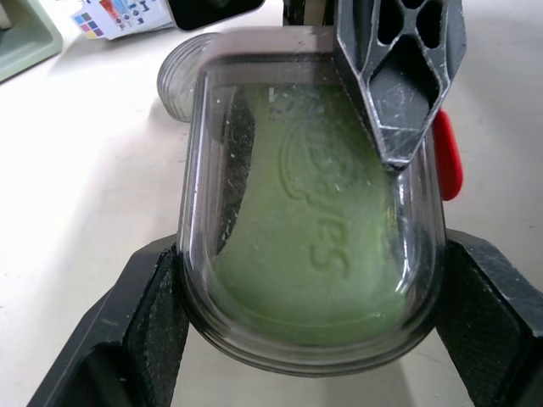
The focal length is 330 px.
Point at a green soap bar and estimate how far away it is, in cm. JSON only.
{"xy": [308, 275], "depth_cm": 7.2}
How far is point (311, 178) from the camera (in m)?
0.077
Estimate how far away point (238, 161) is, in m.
0.080
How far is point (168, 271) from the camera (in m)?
0.073
